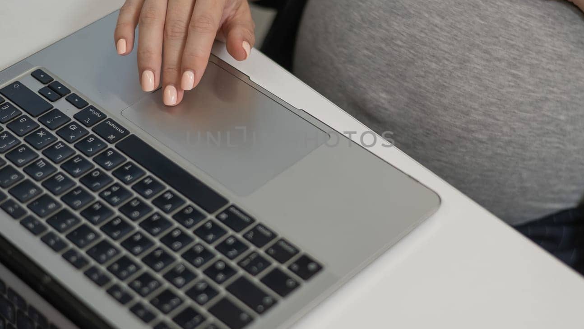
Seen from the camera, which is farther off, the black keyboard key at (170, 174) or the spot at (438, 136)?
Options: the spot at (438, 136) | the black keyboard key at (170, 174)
the spot at (438, 136)
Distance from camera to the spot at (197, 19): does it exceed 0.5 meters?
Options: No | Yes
Yes
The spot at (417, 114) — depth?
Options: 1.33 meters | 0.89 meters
0.89 meters
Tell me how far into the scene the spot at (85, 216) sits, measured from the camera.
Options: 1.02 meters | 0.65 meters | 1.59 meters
0.65 meters
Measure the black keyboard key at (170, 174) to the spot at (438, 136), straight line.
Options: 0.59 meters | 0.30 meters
0.30 meters
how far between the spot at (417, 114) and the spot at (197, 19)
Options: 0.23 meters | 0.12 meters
0.23 meters
